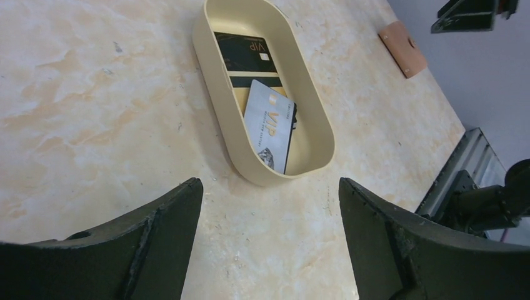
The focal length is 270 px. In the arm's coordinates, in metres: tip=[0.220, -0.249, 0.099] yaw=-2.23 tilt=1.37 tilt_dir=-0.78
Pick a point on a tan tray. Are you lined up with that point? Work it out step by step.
Tan tray: pixel (240, 17)
Going straight down, the gripper lands at: (214, 216)
Gap right in the picture ≈ -0.003 m
Gap up in the picture ≈ 0.201 m
Picture right, in the arm's axes = (cos(yaw), sin(yaw)) = (cos(-2.23), sin(-2.23)) = (-0.612, -0.790)
Picture up, in the arm's axes = (-sin(yaw), cos(yaw)) = (0.790, -0.612)
Move = gap right × picture right + gap up × picture up = -0.003 × (-0.612, -0.790) + 0.201 × (0.790, -0.612) = (0.161, -0.121) m
Goal = tip + move = (0.220, -0.249) + (0.161, -0.121) = (0.381, -0.370) m
Length of the move = √(0.161² + (-0.121)²) = 0.201 m
Lined up (within 0.02 m)? 0.201 ≥ 0.02, so no
